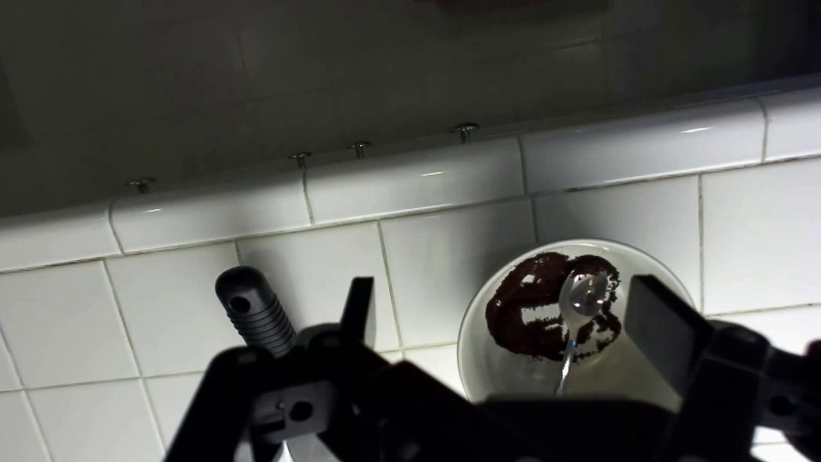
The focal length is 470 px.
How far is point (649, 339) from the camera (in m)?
0.14
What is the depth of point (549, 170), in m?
0.33
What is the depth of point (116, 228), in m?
0.36
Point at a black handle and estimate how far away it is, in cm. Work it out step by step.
Location: (246, 296)
Edges: (234, 325), (277, 299)
Size in the image = √((277 - 234)² + (325 - 299)²) = 50 px
True size ≈ 3.4 cm
Depth = focal length × true size / size in the image = 470 × 3.4 / 50 = 32.0 cm
